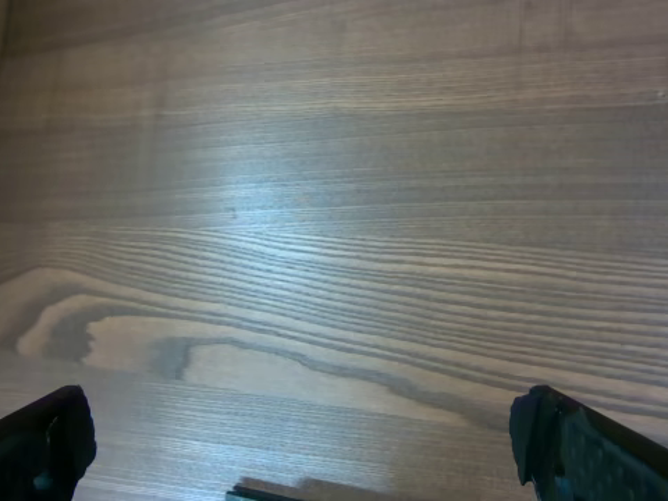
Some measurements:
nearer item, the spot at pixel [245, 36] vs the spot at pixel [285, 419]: spot at pixel [285, 419]
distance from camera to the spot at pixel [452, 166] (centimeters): 40.4
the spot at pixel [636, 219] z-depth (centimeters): 36.3
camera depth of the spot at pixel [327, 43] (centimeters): 45.5
